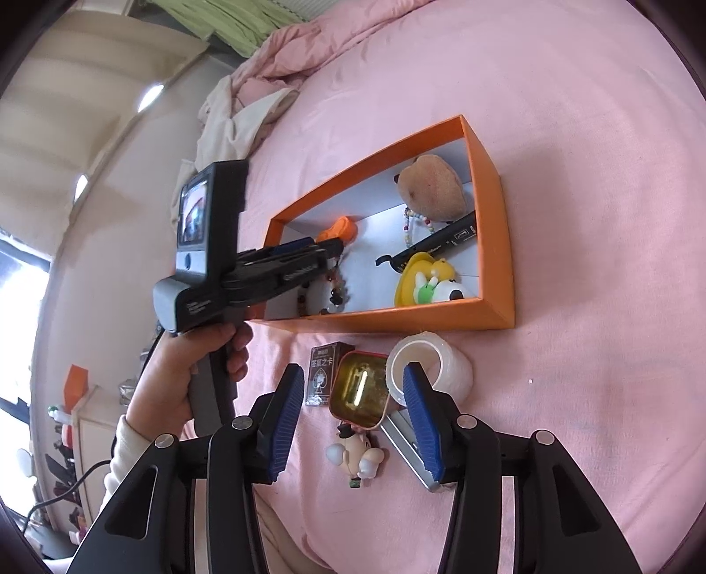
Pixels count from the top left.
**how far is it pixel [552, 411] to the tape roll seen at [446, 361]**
The real-world distance between pixel [552, 411] and the tape roll seen at [446, 361] is approximately 78 millimetres.

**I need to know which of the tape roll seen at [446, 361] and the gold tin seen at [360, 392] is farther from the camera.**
Comparing the tape roll seen at [446, 361] with the gold tin seen at [360, 392], the object at greater depth is the gold tin.

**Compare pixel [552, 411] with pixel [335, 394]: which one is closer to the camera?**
Between pixel [552, 411] and pixel [335, 394], the lens is nearest to pixel [552, 411].

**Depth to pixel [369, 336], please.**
Looking through the camera, pixel [369, 336] is about 237 millimetres away.

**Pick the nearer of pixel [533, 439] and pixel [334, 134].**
Of pixel [334, 134] and pixel [533, 439], the one nearer the lens is pixel [533, 439].

